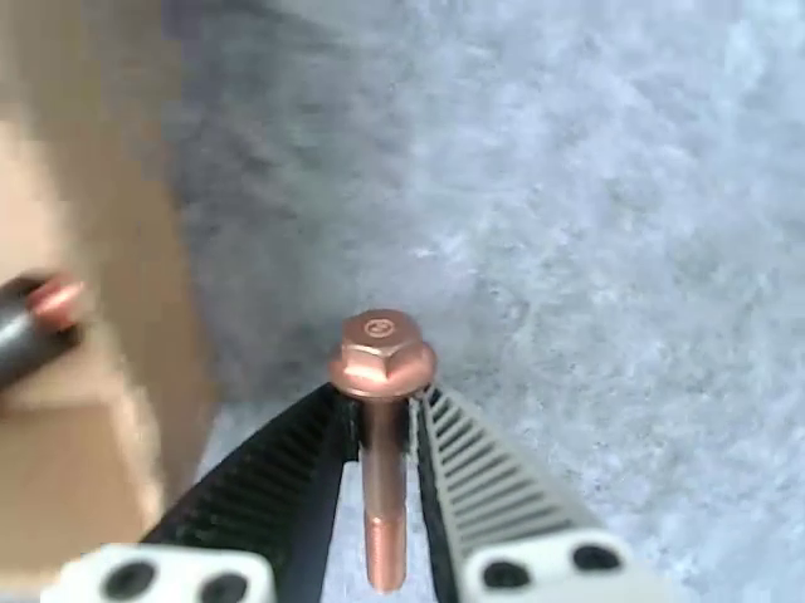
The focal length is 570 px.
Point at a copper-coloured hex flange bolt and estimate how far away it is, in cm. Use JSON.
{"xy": [384, 361], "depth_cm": 11.2}
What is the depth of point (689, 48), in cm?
10.8
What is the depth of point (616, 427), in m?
0.149
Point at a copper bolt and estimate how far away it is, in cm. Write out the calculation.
Position in the image: (54, 300)
Edges: (48, 328), (58, 275)
Span in the image = sqrt((58 - 48)**2 + (328 - 275)**2) = 54 px
True span ~ 1.1 cm
Distance = focal length * true span / span in the image = 570 * 1.1 / 54 = 11.6 cm
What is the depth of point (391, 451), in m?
0.123
